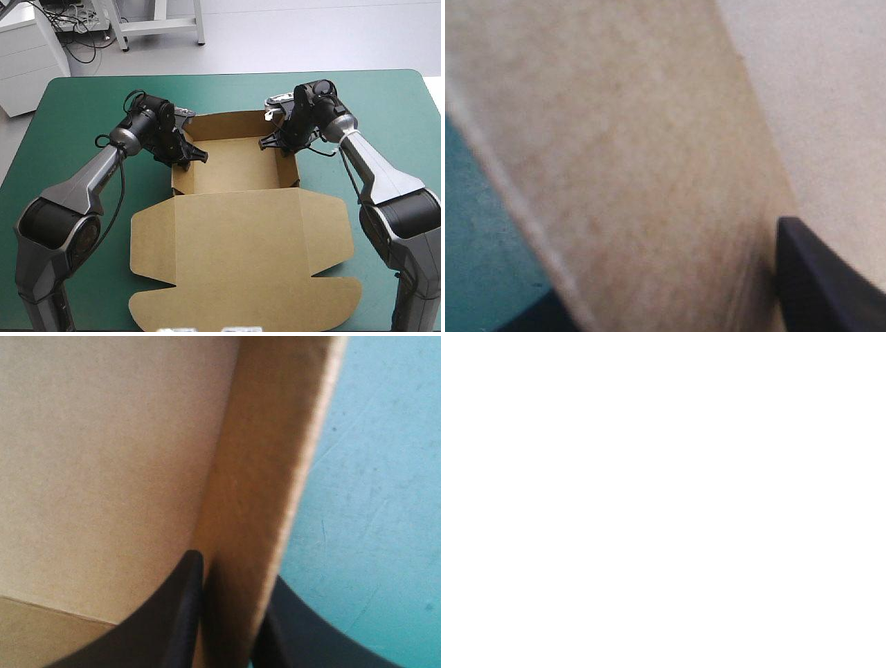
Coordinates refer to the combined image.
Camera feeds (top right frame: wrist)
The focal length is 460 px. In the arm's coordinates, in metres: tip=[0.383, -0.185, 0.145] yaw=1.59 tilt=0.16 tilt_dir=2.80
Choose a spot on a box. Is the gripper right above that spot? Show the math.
Box: pixel (642, 147)
Spot straight below the gripper: (708, 254)
Error right in the picture ~ -0.013 m
Error up in the picture ~ 0.036 m
Picture right, in the arm's axes = (cos(yaw), sin(yaw)) = (cos(1.59), sin(1.59)) = (-0.019, 1.000)
Picture up, in the arm's axes = (-sin(yaw), cos(yaw)) = (-1.000, -0.019)
Move = error right * picture right + error up * picture up = -0.013 * (-0.019, 1.000) + 0.036 * (-1.000, -0.019) = (-0.036, -0.014) m
Target = tip + move = (0.383, -0.185) + (-0.036, -0.014) = (0.347, -0.199) m
Length of the move = sqrt((-0.036)**2 + (-0.014)**2) = 0.039 m
Lined up (within 0.02 m)? 0.039 >= 0.02, so no
